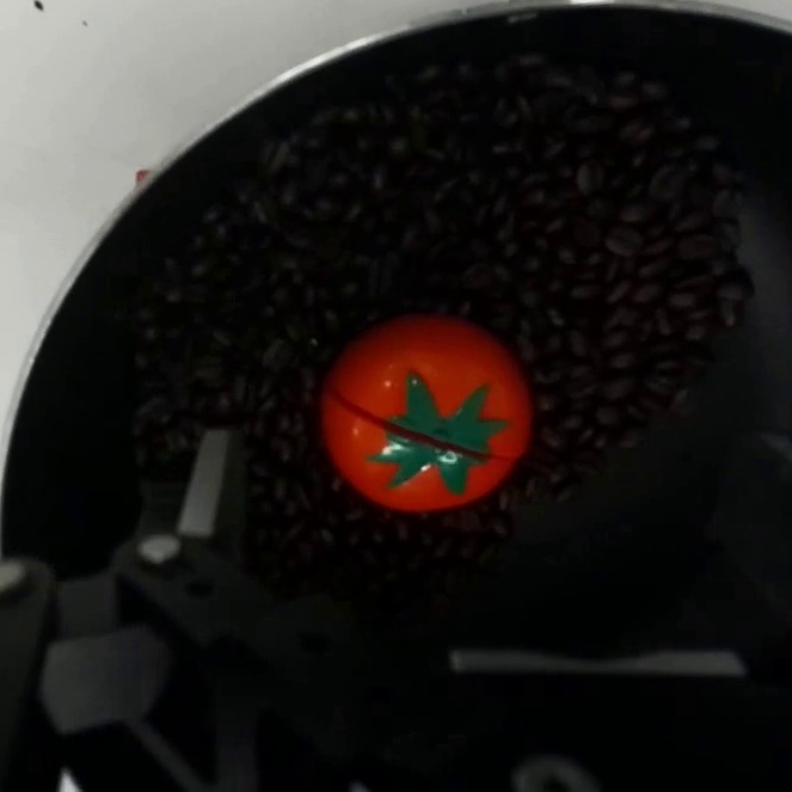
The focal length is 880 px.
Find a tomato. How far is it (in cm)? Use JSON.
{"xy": [423, 396], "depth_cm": 24.9}
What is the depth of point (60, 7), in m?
0.276
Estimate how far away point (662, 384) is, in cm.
27.3
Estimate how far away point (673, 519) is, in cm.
28.4
